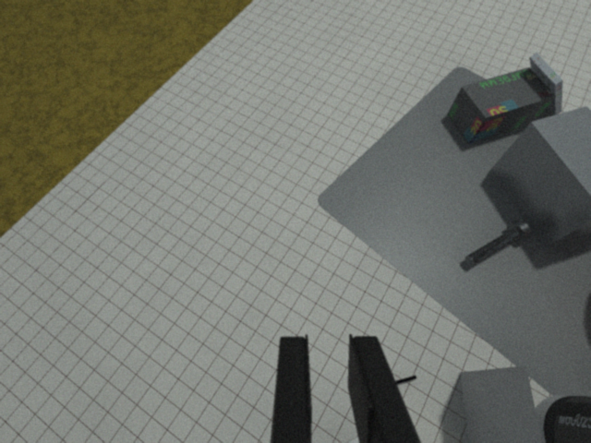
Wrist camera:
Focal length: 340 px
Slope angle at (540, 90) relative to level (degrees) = 0
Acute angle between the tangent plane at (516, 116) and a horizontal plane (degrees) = 90
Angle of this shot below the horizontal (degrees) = 64
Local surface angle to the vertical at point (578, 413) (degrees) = 0
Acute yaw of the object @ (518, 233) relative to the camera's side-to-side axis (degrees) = 29
